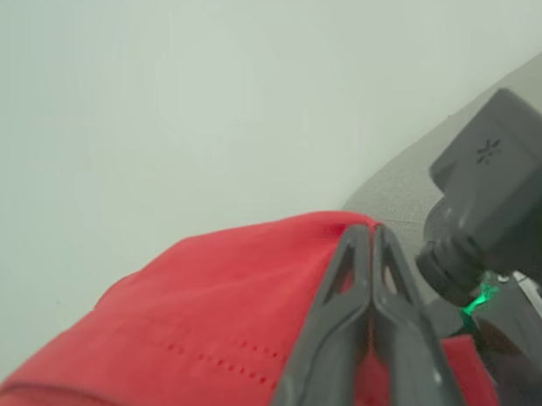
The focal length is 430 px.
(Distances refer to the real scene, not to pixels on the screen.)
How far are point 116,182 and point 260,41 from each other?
0.305 m

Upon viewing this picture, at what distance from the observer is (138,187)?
604 millimetres

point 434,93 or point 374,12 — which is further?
point 434,93

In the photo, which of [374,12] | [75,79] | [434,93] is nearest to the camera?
[75,79]

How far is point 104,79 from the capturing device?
577 millimetres

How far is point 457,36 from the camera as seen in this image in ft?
3.159

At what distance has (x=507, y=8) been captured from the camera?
1.055 meters

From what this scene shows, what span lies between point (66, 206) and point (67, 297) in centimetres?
11.1

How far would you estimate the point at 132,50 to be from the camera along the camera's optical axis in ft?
1.941

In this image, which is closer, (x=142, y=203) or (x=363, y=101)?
(x=142, y=203)

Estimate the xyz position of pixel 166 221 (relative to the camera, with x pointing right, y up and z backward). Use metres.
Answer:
(-0.139, -0.026, -0.624)

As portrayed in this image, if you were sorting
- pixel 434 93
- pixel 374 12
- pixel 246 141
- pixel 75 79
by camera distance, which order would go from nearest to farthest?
pixel 75 79 < pixel 246 141 < pixel 374 12 < pixel 434 93

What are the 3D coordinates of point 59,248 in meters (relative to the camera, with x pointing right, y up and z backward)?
(-0.247, -0.055, -0.558)

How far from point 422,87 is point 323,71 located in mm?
286

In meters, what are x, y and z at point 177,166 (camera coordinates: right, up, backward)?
(-0.124, 0.050, -0.629)

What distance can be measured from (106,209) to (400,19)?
0.668 metres

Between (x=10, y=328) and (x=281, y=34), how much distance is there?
1.794 feet

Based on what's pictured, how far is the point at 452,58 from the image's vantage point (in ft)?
3.140

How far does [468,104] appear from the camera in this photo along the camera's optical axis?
100.0 centimetres

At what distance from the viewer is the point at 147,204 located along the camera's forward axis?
24.03 inches

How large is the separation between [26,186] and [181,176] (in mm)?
179

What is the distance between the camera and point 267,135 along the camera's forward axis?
27.67 inches

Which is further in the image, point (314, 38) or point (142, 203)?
point (314, 38)
